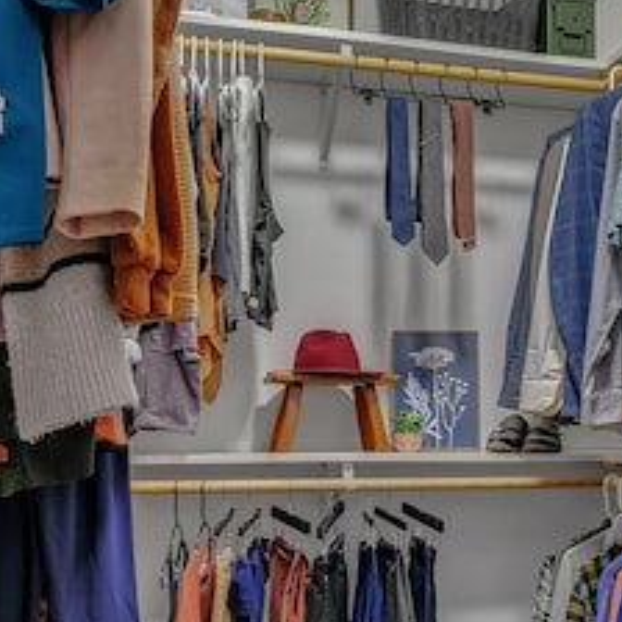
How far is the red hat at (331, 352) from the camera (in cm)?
255.9
